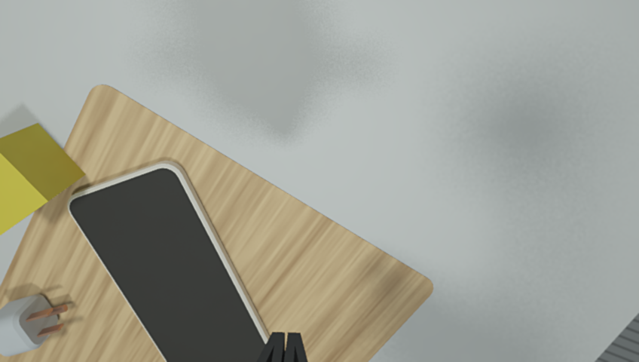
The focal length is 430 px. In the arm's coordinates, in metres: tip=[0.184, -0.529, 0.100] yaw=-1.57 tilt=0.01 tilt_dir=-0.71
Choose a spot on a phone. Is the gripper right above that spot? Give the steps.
Phone: pixel (170, 265)
Where the gripper would land: (303, 189)
Gap right in the picture ≈ -0.082 m
Gap up in the picture ≈ -0.049 m
Picture right, in the arm's axes = (cos(yaw), sin(yaw)) = (cos(-1.57), sin(-1.57)) = (0.001, -1.000)
Picture up, in the arm's axes = (-sin(yaw), cos(yaw)) = (1.000, 0.001)
Move = gap right × picture right + gap up × picture up = -0.082 × (0.001, -1.000) + (-0.049) × (1.000, 0.001) = (-0.049, 0.082) m
Goal = tip + move = (0.184, -0.529) + (-0.049, 0.082) = (0.135, -0.447) m
Distance to move = √((-0.049)² + 0.082²) = 0.096 m
Lined up (within 0.02 m)? 0.096 ≥ 0.02, so no
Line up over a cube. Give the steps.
Cube: pixel (32, 173)
Where the gripper would land: (303, 189)
Gap right in the picture ≈ -0.137 m
Gap up in the picture ≈ 0.019 m
Picture right, in the arm's axes = (cos(yaw), sin(yaw)) = (cos(-1.57), sin(-1.57)) = (0.001, -1.000)
Picture up, in the arm's axes = (-sin(yaw), cos(yaw)) = (1.000, 0.001)
Move = gap right × picture right + gap up × picture up = -0.137 × (0.001, -1.000) + 0.019 × (1.000, 0.001) = (0.019, 0.137) m
Goal = tip + move = (0.184, -0.529) + (0.019, 0.137) = (0.203, -0.392) m
Distance to move = √(0.019² + 0.137²) = 0.138 m
Already lined up (within 0.02 m)? 0.138 ≥ 0.02, so no
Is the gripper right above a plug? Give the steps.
Plug: pixel (27, 324)
Where the gripper would land: (303, 189)
Gap right in the picture ≈ -0.169 m
Gap up in the picture ≈ -0.084 m
Picture right, in the arm's axes = (cos(yaw), sin(yaw)) = (cos(-1.57), sin(-1.57)) = (0.001, -1.000)
Picture up, in the arm's axes = (-sin(yaw), cos(yaw)) = (1.000, 0.001)
Move = gap right × picture right + gap up × picture up = -0.169 × (0.001, -1.000) + (-0.084) × (1.000, 0.001) = (-0.084, 0.169) m
Goal = tip + move = (0.184, -0.529) + (-0.084, 0.169) = (0.100, -0.360) m
Distance to move = √((-0.084)² + 0.169²) = 0.189 m
Lined up (within 0.02 m)? 0.189 ≥ 0.02, so no
